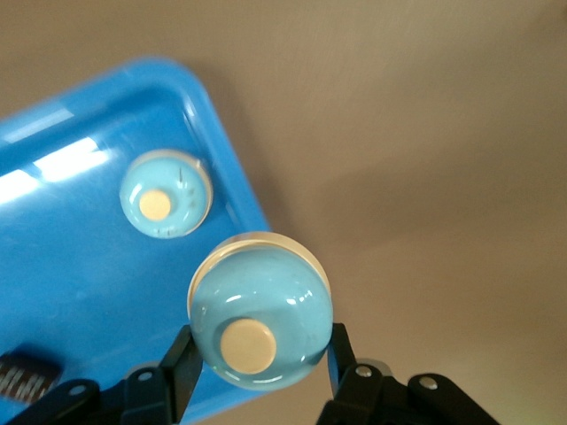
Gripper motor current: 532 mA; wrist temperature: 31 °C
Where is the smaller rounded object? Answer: It is on the blue tray.
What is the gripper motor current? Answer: The gripper motor current is 532 mA.
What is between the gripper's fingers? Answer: A rounded light blue object
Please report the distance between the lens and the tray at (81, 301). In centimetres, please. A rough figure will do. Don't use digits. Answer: Twenty-eight centimetres.
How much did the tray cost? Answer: Can't tell from the photo
